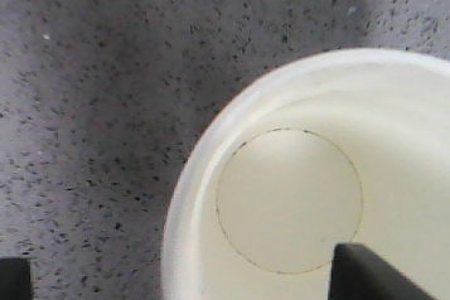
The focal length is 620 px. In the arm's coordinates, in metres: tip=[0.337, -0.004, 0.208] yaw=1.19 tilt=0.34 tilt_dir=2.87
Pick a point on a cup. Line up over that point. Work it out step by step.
Cup: pixel (400, 154)
Going straight down, the gripper lands at: (182, 281)
Offset right in the image ~ 0.063 m
Offset up in the image ~ 0.022 m
Image right, in the arm's axes = (cos(yaw), sin(yaw)) = (cos(1.19), sin(1.19)) = (0.372, 0.928)
Image up, in the arm's axes = (-sin(yaw), cos(yaw)) = (-0.928, 0.372)
Move = offset right * image right + offset up * image up = 0.063 * (0.372, 0.928) + 0.022 * (-0.928, 0.372) = (0.003, 0.067) m
New position = tip + move = (0.337, -0.004) + (0.003, 0.067) = (0.340, 0.063) m
Length of the move = sqrt(0.003**2 + 0.067**2) = 0.067 m
Already lined up (within 0.02 m)? 0.067 >= 0.02, so no
